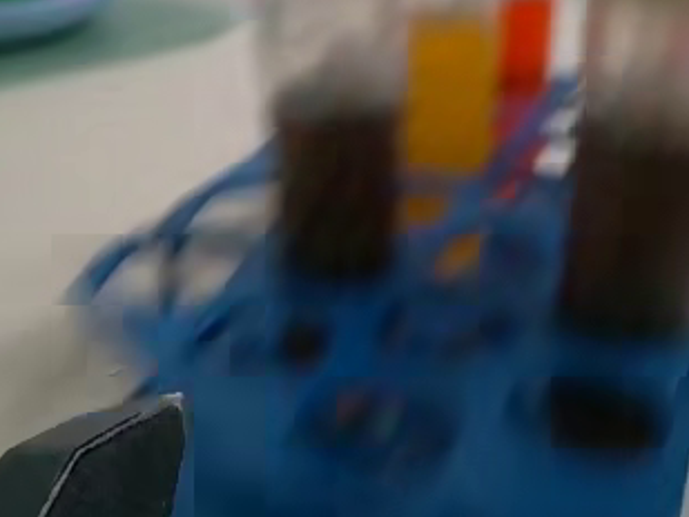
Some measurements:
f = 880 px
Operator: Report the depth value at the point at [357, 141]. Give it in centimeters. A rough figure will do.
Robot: about 18cm
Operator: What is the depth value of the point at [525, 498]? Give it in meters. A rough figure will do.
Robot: about 0.13m
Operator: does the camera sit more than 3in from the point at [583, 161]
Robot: yes
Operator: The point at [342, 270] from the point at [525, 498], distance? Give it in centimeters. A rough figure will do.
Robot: about 7cm
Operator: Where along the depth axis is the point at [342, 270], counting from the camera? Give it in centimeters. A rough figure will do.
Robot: about 19cm
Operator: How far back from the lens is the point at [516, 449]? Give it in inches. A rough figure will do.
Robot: about 6in
